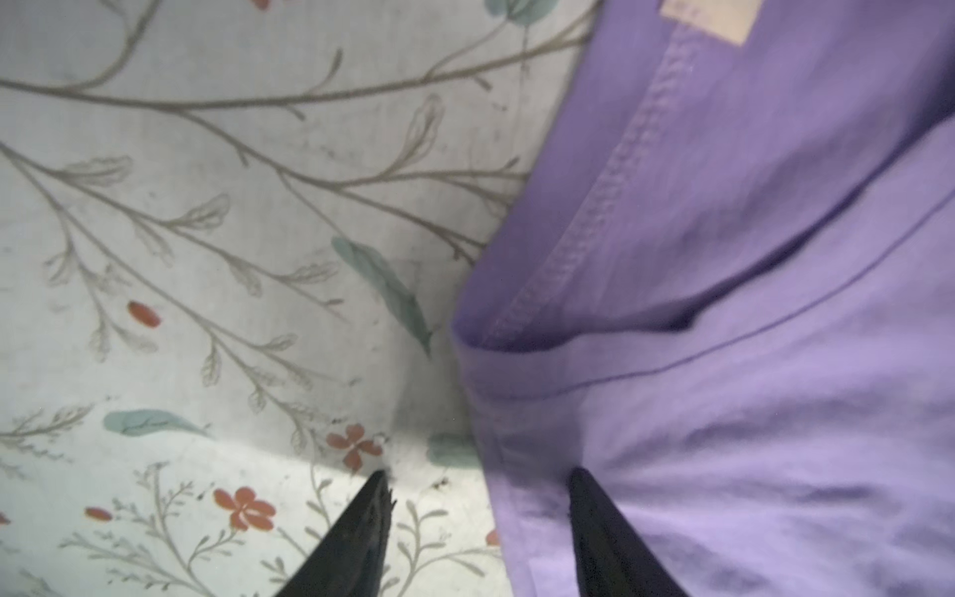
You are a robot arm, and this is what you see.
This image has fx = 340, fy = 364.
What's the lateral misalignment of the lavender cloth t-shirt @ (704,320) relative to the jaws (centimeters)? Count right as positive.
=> +5.2
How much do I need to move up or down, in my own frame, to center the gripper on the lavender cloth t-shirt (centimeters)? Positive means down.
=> -5.0
